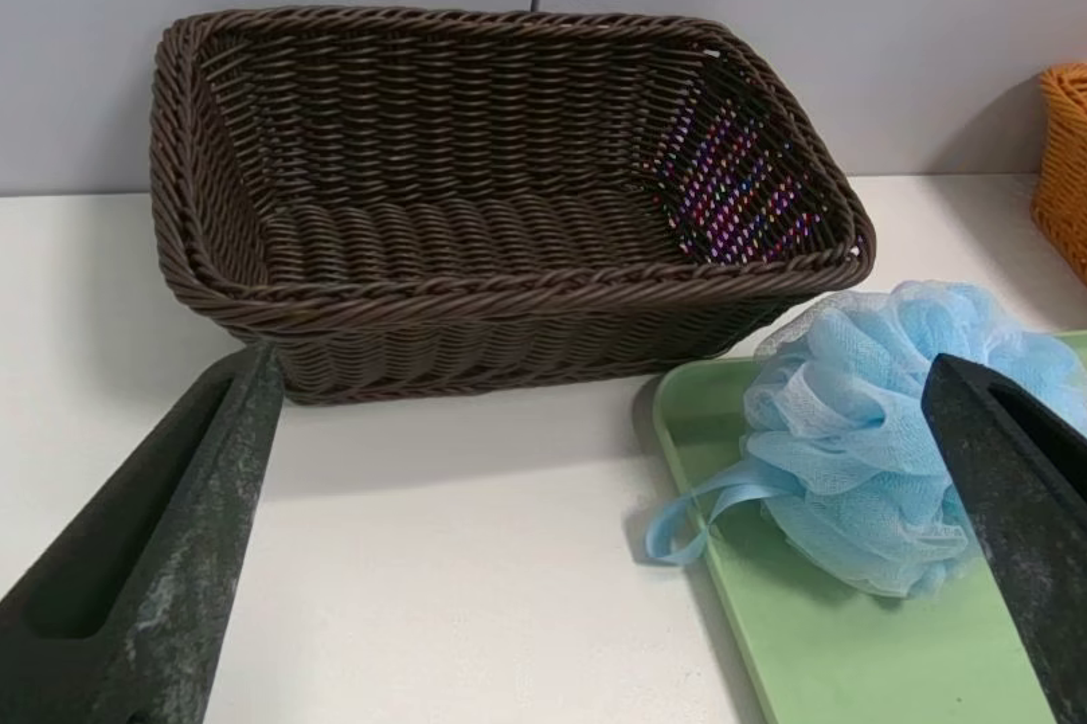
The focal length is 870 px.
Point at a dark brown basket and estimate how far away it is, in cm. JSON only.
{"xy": [489, 199], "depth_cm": 49.4}
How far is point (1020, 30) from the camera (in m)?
0.52
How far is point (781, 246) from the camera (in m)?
0.42
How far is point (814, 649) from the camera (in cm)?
35.2
